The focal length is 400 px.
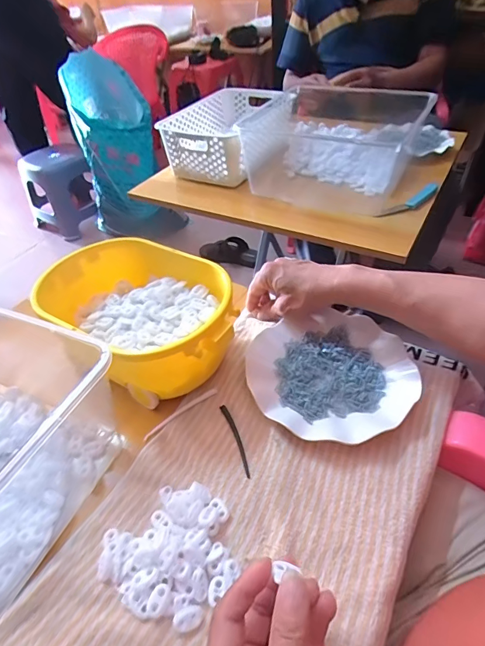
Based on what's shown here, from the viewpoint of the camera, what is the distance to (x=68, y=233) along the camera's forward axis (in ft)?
5.730

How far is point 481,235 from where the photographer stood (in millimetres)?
1389

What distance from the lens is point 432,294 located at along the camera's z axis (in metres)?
0.398

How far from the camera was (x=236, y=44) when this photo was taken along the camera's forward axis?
2040mm

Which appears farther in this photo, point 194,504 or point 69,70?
point 69,70

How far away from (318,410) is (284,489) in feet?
0.296

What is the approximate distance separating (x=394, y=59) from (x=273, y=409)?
1.485 metres

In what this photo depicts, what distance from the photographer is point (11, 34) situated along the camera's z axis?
1493mm

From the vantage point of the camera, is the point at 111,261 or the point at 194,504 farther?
the point at 111,261

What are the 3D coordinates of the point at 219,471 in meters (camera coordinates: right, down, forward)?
(-0.023, 0.146, 0.389)

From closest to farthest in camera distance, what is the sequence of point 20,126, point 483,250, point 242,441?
point 242,441, point 483,250, point 20,126

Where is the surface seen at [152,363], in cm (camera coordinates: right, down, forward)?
(-8.8, 4.0, 38.9)

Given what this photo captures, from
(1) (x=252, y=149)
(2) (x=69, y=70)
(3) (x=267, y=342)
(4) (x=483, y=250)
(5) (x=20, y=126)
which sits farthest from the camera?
(5) (x=20, y=126)

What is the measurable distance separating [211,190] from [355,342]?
20.54 inches

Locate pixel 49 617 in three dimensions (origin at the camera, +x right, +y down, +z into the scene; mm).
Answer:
(-155, 237, 320)

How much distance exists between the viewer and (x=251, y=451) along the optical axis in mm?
405

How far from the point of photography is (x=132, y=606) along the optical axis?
312 millimetres

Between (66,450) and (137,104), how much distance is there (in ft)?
3.841

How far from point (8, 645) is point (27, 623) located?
0.054 feet

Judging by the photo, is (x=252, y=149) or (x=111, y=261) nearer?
(x=111, y=261)

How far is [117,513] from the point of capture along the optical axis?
0.371 m

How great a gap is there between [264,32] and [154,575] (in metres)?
2.388

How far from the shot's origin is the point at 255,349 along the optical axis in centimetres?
47.7
